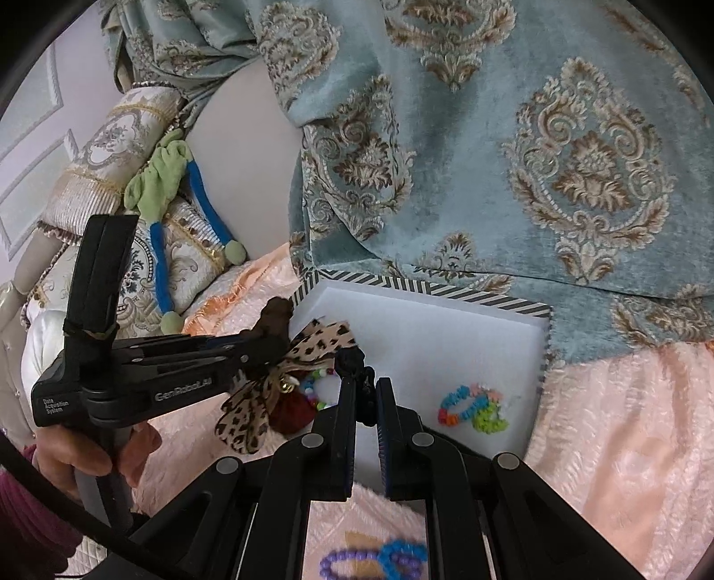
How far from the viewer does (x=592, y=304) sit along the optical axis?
0.230 metres

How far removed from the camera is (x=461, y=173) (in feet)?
0.920

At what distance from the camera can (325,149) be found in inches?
12.94

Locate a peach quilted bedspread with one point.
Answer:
(625, 446)

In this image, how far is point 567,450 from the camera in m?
0.164

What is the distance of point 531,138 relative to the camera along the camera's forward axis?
209 mm

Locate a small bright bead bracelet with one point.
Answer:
[469,406]

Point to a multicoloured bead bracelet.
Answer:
(315, 388)

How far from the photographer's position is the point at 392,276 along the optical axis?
37.1 centimetres

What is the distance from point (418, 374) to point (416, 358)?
0.020 meters

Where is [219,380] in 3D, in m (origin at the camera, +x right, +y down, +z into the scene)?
(-0.072, 0.033, 0.125)

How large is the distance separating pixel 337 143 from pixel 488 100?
0.214 m

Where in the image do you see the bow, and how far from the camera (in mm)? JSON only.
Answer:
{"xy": [313, 348], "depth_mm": 207}

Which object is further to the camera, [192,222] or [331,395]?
[192,222]

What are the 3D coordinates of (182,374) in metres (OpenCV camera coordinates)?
(-0.083, 0.027, 0.107)

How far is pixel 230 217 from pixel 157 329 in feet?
1.220

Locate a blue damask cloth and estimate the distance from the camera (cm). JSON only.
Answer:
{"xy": [513, 156], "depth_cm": 23.3}

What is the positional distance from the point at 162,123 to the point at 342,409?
1027mm

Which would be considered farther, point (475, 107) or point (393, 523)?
point (475, 107)

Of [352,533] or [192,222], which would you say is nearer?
[352,533]

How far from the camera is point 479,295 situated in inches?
11.19

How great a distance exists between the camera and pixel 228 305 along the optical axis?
535mm

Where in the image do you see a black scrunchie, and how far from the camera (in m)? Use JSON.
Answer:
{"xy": [353, 362], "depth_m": 0.130}
